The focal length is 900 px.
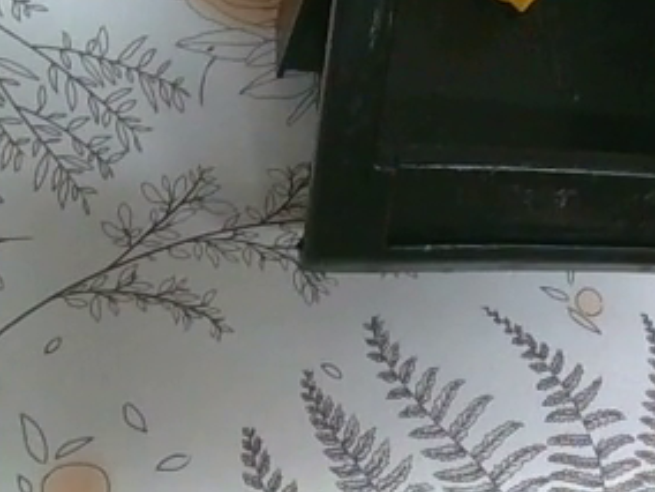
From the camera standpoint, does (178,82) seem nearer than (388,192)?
No

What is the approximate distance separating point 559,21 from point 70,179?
0.417 ft

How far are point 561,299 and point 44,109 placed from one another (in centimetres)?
12.5

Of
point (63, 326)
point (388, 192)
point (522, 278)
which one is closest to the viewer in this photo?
point (388, 192)

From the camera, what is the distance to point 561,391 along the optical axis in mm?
213

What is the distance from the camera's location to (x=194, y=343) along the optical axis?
0.20m

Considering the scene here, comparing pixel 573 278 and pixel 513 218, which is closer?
pixel 513 218

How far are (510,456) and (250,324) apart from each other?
68 millimetres

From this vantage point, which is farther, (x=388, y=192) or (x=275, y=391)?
(x=275, y=391)

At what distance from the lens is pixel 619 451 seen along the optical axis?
21.2 cm

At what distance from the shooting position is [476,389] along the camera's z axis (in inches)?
8.23

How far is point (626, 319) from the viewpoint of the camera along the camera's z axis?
8.70 inches

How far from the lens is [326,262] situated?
179mm

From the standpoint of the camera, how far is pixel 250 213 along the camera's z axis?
0.21m

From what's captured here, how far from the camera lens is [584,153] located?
17.9 cm

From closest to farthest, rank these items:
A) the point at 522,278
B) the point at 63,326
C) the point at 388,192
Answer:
the point at 388,192
the point at 63,326
the point at 522,278

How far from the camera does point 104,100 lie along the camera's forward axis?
209 millimetres

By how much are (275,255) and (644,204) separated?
8.2 cm

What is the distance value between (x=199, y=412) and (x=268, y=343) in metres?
0.02

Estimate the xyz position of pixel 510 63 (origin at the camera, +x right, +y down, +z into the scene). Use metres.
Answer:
(0.047, -0.046, 0.229)

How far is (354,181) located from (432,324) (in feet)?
0.19

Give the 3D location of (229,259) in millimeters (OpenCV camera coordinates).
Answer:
(-21, 3, 206)

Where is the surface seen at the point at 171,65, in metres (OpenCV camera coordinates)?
(-0.034, -0.040, 0.214)
